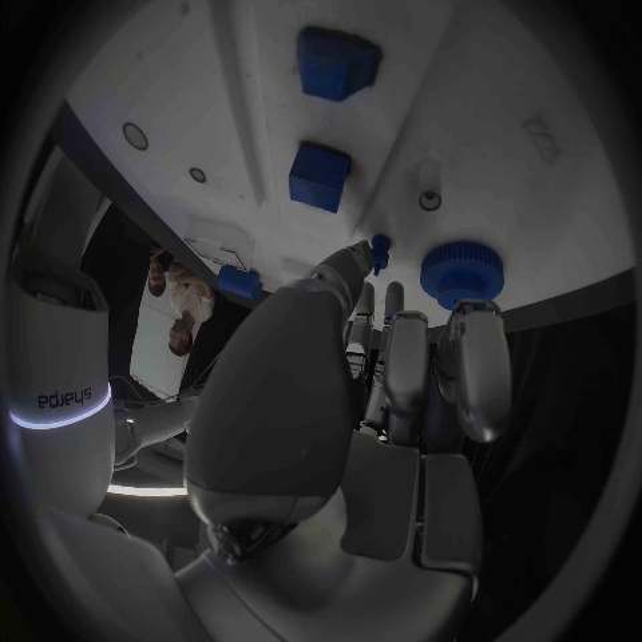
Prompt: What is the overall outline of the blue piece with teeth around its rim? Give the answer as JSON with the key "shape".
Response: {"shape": "round"}

Prompt: Find the depth of the blue gear at x=462, y=273. I need it in cm. Digits only.
Response: 9.3

Prompt: I'm wondering how far the blue gear at x=462, y=273 is from the spot at x=381, y=252. I need it in cm. Digits only.
Response: 5.4

Prompt: Give me the direct distance from point x=413, y=306 to point x=209, y=304. I need it in cm. Digits only.
Response: 142.6

Prompt: Taking the spot at x=381, y=252 as the closer one, how much farther is point x=214, y=297? I need it in cm. Digits only.
Response: 113.9

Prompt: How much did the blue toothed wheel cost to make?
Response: The photo can't show what it cost.

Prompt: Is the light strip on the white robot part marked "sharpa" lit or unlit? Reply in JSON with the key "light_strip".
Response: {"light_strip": "lit"}

